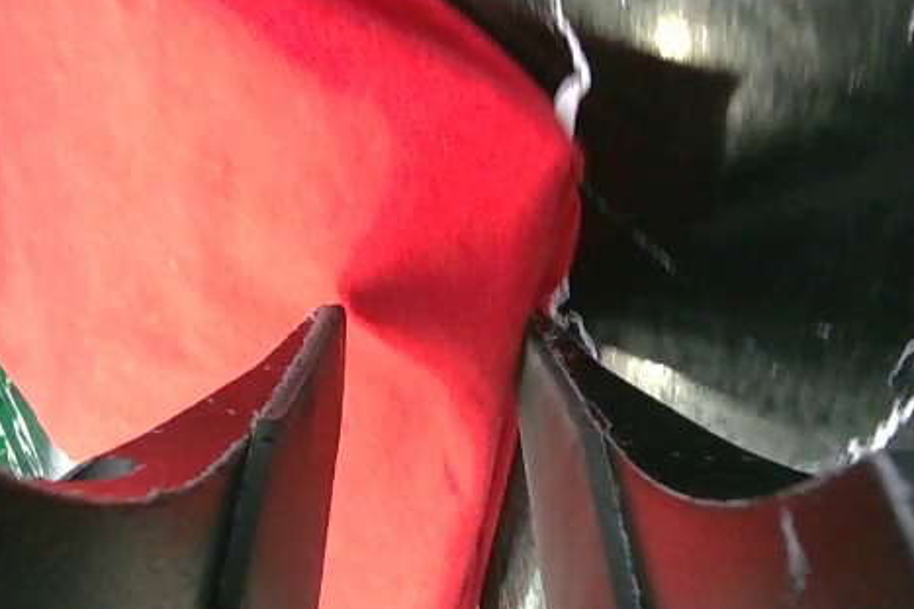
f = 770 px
Tell me whether the jaws would still fall short of the red cloth at (x=229, y=126) once pushed 0.03 m along their axis.
yes
Does the red cloth at (x=229, y=126) lie on the left-hand or right-hand side of the gripper?
left
